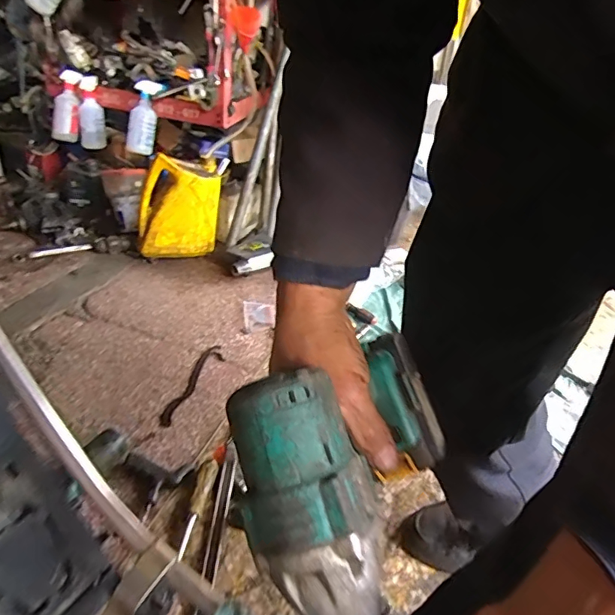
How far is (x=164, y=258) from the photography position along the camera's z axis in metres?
1.471

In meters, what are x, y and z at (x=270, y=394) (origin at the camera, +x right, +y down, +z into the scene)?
(-0.018, 0.041, 0.231)

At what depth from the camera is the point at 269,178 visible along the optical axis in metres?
1.608

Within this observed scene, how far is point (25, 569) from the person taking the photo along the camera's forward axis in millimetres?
385

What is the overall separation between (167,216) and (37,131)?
727mm

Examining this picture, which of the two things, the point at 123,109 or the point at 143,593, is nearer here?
the point at 143,593

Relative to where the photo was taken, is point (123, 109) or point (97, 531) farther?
point (123, 109)

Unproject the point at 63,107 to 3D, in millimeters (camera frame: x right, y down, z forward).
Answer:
(-803, -656, 1515)

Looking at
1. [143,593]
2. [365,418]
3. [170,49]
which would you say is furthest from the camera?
[170,49]

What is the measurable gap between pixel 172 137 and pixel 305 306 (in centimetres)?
160.2

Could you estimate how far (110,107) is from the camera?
1.589m

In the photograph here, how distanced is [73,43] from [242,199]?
800 millimetres

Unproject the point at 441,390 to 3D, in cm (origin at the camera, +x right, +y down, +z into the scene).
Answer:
(13.2, 8.1, 48.5)

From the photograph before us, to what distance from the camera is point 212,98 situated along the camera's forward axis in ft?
4.862

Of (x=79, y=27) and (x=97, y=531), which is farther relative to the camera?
(x=79, y=27)

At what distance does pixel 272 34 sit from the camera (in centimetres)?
152.9

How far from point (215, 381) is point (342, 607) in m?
0.853

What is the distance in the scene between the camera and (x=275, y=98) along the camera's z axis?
4.809ft

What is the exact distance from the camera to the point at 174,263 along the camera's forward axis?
1.462 m

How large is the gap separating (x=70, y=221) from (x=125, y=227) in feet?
0.594

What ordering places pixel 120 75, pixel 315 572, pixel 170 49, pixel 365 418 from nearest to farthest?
pixel 315 572
pixel 365 418
pixel 120 75
pixel 170 49

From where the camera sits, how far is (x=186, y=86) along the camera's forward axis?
4.826ft

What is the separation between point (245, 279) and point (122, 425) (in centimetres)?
59.5
